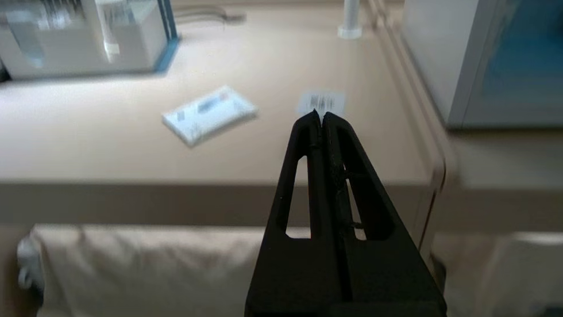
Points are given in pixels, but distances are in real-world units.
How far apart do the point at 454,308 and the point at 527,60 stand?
1.727 feet

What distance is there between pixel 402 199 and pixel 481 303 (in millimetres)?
445

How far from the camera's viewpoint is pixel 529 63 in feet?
1.817

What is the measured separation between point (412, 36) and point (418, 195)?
0.341 metres

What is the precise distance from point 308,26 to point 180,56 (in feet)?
1.011

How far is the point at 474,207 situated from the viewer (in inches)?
18.35

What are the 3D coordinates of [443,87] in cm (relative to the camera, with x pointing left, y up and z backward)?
(-22.7, 10.0, -51.4)

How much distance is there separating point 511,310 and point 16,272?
1052mm

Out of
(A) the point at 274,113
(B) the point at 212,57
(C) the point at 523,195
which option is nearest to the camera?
(C) the point at 523,195

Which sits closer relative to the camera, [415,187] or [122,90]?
[415,187]

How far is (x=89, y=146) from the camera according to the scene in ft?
1.772

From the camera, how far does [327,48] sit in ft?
2.503

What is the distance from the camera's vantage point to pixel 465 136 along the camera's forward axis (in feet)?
1.675

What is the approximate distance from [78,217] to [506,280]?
2.509 ft

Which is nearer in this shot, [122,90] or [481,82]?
[481,82]

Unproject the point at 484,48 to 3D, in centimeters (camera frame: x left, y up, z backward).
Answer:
(-24.1, 13.2, -43.2)

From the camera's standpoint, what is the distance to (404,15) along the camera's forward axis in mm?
720

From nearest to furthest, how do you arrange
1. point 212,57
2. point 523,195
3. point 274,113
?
point 523,195 → point 274,113 → point 212,57

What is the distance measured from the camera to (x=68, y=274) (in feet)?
2.678

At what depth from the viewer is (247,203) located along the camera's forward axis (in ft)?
1.600

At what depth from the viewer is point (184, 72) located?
0.708 meters

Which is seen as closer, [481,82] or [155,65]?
[481,82]

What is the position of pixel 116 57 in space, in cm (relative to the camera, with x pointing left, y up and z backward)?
(30.6, 18.8, -68.9)
